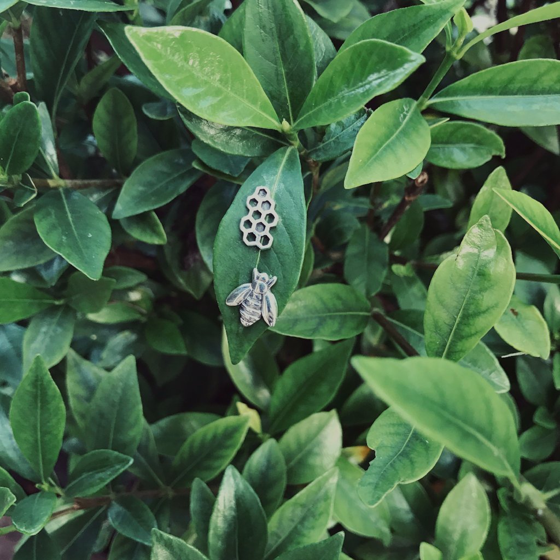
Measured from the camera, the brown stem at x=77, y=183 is 152mm away.
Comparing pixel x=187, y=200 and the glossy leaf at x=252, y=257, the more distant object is pixel x=187, y=200.
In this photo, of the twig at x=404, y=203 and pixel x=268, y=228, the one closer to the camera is pixel x=268, y=228.
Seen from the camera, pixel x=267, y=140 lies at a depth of 128mm.
